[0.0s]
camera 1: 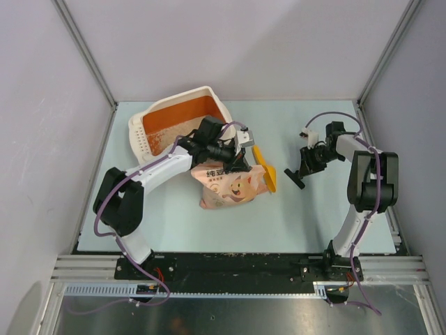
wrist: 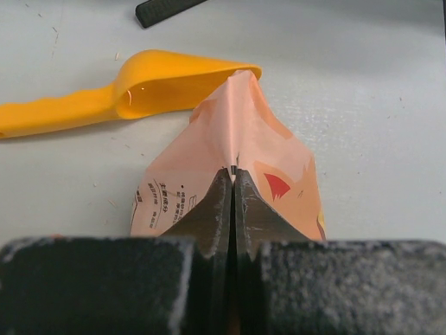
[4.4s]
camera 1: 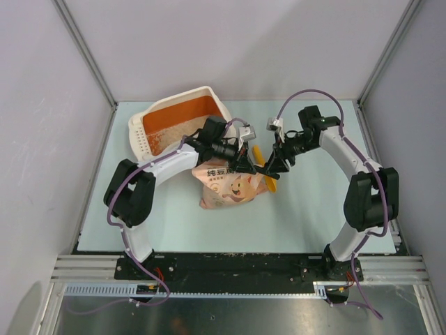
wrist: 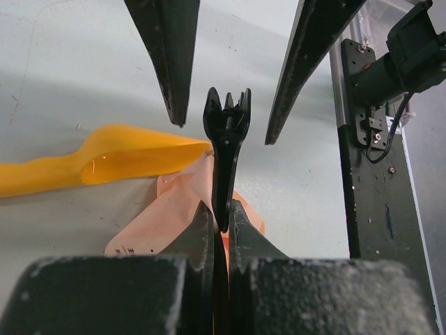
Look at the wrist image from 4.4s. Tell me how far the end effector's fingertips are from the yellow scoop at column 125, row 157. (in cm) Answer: About 13.1 cm.
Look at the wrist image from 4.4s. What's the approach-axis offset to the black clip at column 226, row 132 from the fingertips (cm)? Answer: About 2.2 cm.
